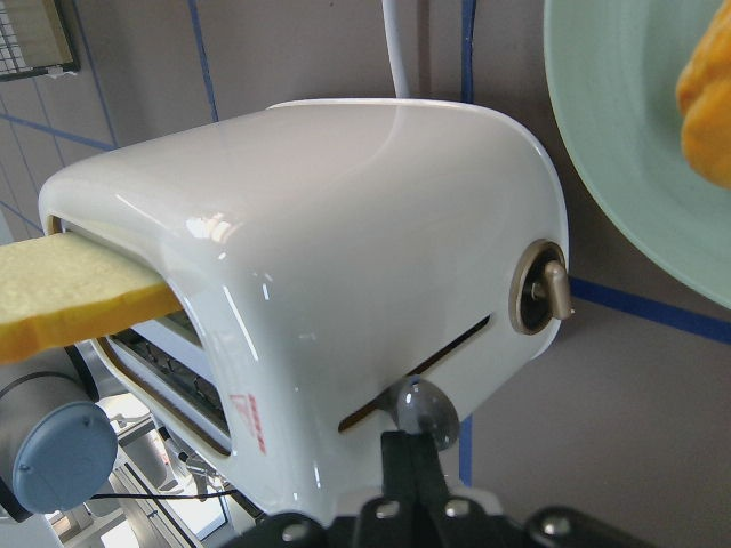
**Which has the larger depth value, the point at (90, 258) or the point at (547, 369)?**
The point at (547, 369)

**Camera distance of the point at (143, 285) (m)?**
0.19 meters

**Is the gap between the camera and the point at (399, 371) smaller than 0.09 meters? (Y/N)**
N

